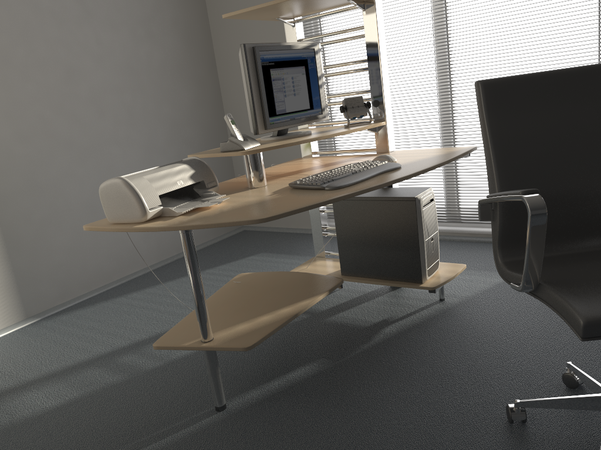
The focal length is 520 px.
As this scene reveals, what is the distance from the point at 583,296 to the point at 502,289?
4.82 feet

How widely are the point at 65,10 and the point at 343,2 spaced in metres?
1.82

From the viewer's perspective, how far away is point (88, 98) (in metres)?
3.31

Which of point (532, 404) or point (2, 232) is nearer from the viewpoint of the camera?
point (532, 404)

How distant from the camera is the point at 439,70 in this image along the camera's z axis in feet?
10.7

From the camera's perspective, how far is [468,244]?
3.34 metres

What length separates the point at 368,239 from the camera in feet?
8.38

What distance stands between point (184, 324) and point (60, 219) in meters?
1.61

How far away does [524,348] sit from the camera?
2.04 m

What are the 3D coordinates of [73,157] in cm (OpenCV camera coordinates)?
(-141, -42, 324)

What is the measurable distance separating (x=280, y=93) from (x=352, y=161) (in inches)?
18.7

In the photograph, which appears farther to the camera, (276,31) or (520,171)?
(276,31)

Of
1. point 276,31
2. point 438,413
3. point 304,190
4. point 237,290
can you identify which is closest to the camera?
point 438,413

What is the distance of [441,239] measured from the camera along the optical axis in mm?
3490

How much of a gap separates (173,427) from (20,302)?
1.66m

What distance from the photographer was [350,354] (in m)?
2.18

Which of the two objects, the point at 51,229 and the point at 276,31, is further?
the point at 276,31

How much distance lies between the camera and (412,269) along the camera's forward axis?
8.07 ft

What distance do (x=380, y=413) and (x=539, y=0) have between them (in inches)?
99.1

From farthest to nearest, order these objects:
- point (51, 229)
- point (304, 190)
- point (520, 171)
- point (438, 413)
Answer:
point (51, 229) > point (304, 190) > point (438, 413) > point (520, 171)

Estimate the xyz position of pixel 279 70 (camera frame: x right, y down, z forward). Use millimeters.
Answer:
(-92, -684, 2293)

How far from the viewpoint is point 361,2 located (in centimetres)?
245

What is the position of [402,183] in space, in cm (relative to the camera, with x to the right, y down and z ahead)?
(74, -30, 377)
